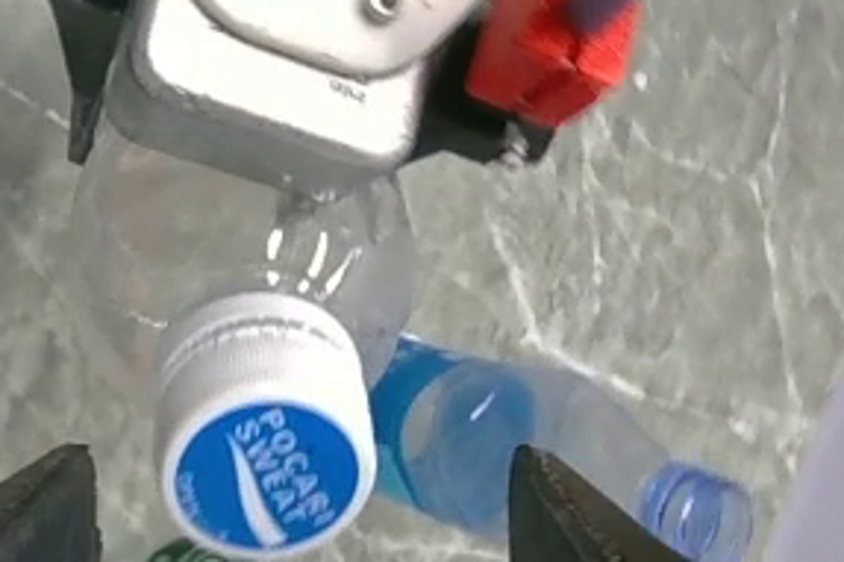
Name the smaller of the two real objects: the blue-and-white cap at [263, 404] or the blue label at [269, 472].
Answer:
blue label
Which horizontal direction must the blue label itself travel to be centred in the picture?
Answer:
right
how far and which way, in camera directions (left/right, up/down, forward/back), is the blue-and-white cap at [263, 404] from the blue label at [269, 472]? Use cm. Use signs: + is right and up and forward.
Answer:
[-0.1, 0.9, -0.2]
